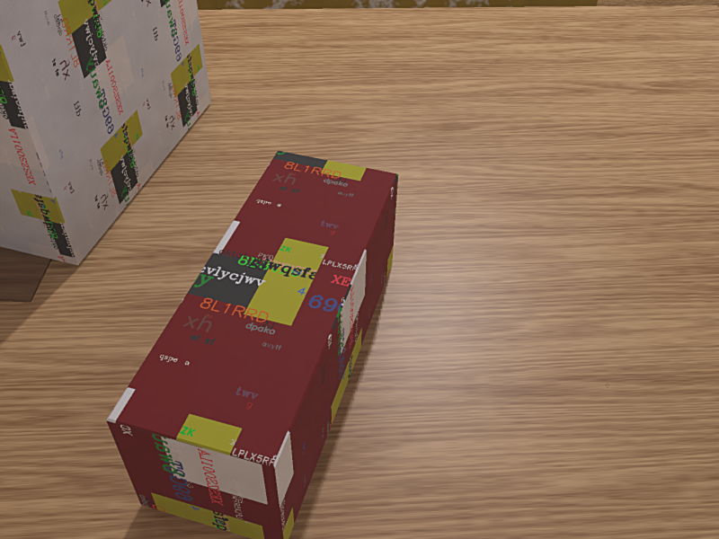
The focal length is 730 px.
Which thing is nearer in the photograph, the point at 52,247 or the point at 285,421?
the point at 285,421

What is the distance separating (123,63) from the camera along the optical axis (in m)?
0.453

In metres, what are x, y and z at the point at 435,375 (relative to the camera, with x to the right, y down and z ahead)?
(0.042, 0.058, 0.402)

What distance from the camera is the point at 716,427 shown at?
1.251 ft

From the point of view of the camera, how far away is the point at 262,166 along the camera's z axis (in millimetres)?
532

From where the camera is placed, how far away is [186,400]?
0.300 metres

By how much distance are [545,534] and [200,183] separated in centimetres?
32.5

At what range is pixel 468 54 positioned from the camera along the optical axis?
0.653 meters

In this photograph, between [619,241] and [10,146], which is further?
[619,241]

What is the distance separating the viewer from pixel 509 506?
13.70 inches

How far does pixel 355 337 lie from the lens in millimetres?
389

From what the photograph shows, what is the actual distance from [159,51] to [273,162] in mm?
145

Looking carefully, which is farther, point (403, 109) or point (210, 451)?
point (403, 109)

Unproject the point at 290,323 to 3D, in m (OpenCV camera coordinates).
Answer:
(-0.031, 0.025, 0.330)

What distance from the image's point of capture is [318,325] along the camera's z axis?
0.329m

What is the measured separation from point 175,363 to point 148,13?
26.5 centimetres

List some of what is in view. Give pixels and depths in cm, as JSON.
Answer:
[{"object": "box", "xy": [261, 350], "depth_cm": 31.9}]

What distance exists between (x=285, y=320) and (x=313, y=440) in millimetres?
59
